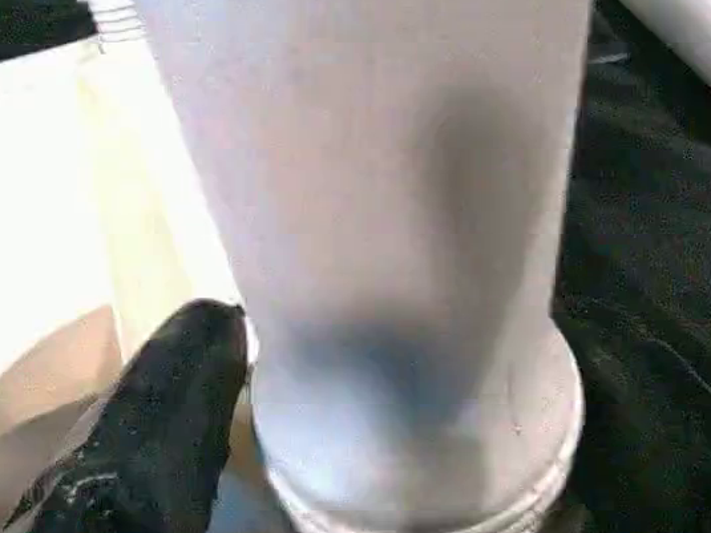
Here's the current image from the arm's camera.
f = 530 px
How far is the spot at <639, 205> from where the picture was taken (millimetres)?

about 210 millimetres

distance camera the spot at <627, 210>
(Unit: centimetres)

about 20.9 centimetres

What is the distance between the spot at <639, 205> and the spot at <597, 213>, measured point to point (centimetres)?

about 1.7 centimetres

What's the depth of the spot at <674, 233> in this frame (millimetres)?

about 195 millimetres

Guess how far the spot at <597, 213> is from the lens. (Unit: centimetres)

about 21.1 centimetres

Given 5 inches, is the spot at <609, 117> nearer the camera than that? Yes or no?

no

